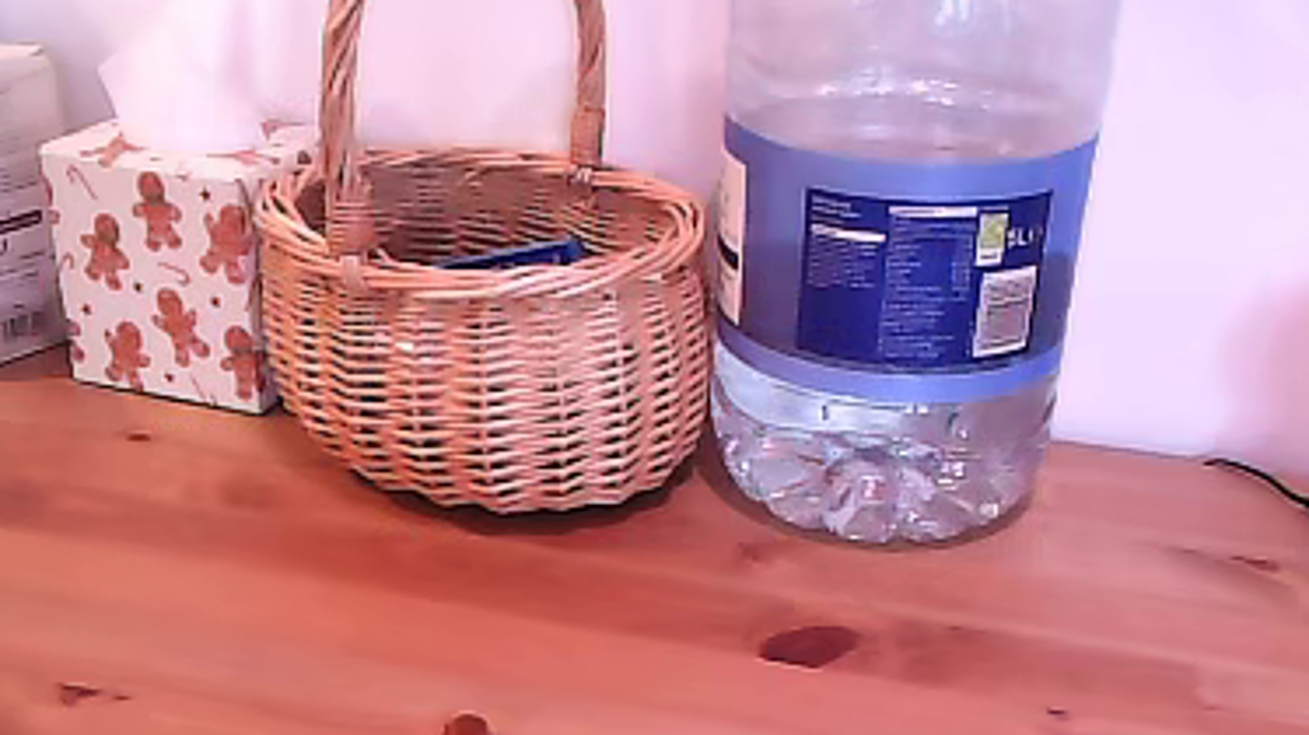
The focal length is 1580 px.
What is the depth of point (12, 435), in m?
0.775
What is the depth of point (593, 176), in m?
0.766
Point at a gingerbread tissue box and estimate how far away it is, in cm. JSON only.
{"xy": [152, 222], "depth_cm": 76.1}
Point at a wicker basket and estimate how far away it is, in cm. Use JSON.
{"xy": [540, 383], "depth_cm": 65.5}
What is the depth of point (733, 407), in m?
0.703
